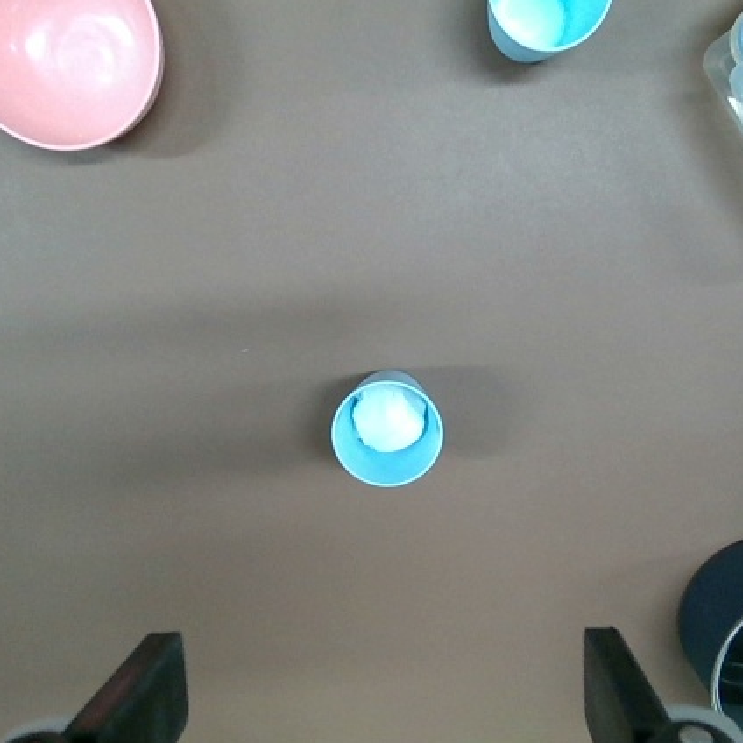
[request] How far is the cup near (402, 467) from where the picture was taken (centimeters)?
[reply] about 50.3cm
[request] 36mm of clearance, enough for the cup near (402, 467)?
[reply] no
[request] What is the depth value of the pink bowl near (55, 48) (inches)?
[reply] about 18.2in
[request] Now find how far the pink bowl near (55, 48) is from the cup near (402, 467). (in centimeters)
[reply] about 37.9cm
